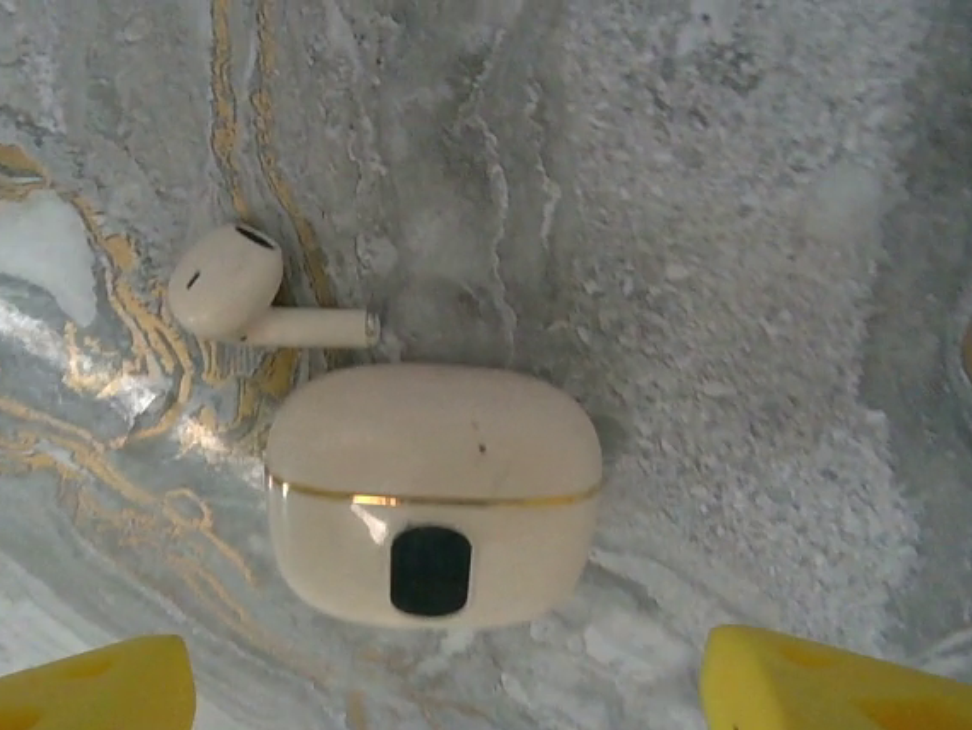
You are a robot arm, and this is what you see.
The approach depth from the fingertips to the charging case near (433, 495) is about 13 mm.
